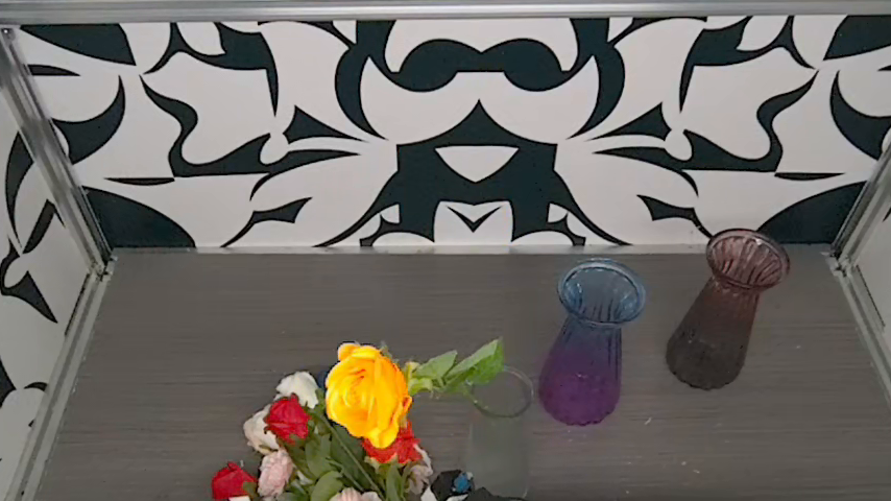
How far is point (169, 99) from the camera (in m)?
1.081
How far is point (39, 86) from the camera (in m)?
1.065
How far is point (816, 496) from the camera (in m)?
0.973
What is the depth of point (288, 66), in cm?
104.5
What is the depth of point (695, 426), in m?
1.046
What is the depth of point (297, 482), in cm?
94.1
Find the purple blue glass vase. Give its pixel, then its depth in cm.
(599, 297), 93.8 cm
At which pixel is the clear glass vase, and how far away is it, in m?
(499, 437), 0.885 m
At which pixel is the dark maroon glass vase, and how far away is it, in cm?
(707, 343), 102.2 cm
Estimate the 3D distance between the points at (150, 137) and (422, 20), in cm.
42.0
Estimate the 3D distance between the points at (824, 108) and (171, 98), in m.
0.902
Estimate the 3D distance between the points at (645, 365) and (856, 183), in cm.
46.8
